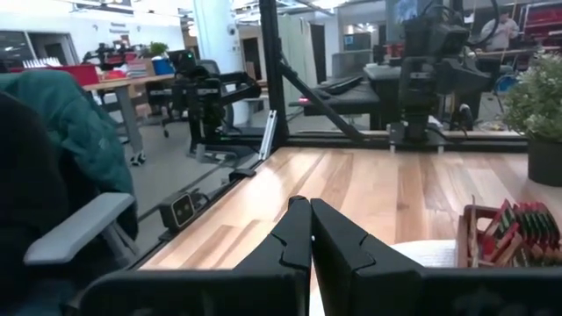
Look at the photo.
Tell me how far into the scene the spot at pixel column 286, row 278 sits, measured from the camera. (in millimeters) approximately 35 mm
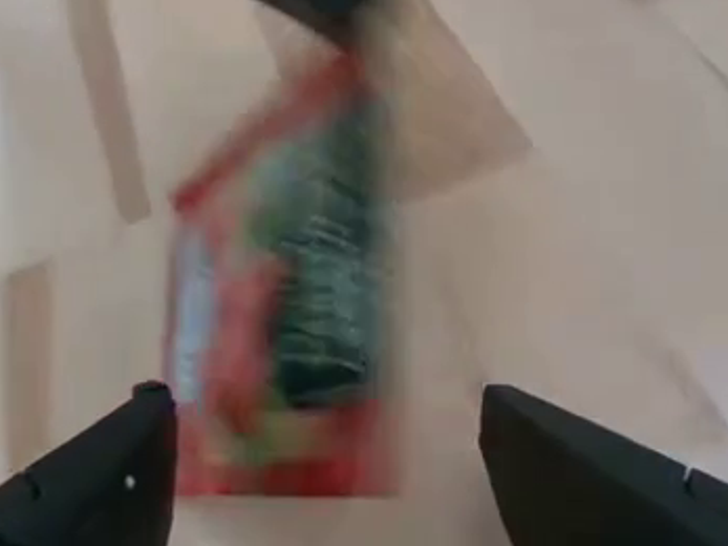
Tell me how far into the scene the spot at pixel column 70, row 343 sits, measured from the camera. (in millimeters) approximately 156 mm
